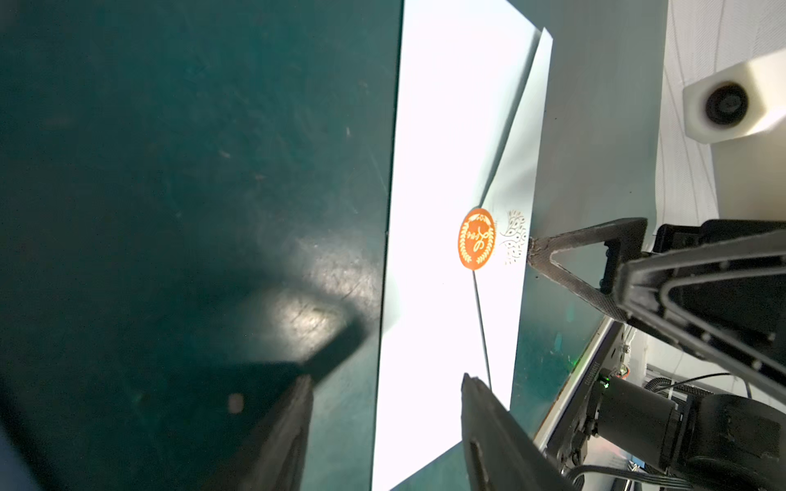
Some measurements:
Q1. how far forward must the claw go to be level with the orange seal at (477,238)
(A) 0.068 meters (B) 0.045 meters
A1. A

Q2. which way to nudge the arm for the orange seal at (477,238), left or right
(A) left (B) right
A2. B

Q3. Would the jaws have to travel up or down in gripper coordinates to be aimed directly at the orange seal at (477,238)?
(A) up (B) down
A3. A

